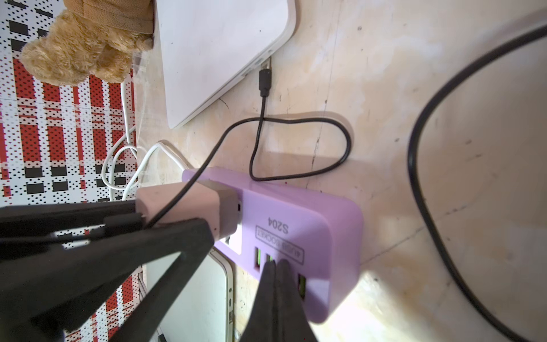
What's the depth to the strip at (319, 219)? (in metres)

0.080m

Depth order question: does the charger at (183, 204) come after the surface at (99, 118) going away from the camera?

no

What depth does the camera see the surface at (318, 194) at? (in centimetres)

10.5cm

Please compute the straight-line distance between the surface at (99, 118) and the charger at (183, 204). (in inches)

21.2in

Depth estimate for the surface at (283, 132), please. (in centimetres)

12.7cm

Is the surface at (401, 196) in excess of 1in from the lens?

yes

